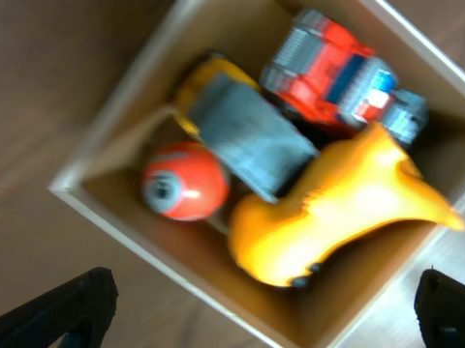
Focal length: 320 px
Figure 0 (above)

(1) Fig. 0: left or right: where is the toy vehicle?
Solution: right
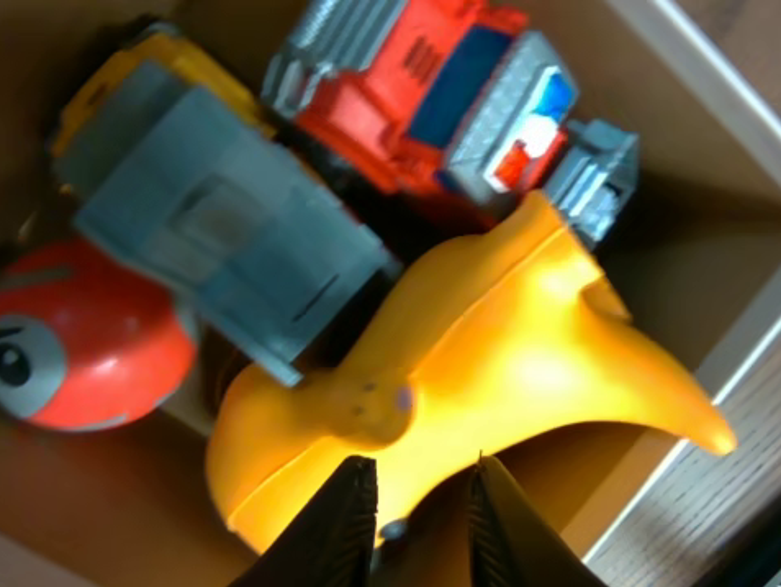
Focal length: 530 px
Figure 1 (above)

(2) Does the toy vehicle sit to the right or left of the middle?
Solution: left
